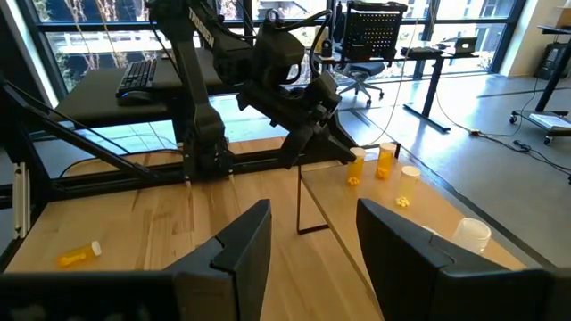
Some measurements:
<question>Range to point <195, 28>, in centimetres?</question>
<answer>approx. 52.4 centimetres</answer>
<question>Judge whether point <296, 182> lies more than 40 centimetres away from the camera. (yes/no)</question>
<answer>yes</answer>
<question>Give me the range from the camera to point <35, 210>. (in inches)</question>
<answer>approx. 24.2 inches</answer>
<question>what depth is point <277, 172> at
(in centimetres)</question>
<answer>approx. 77.1 centimetres</answer>
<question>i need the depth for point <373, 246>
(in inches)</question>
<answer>approx. 3.5 inches</answer>
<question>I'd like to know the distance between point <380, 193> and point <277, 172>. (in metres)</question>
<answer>approx. 0.357 metres</answer>
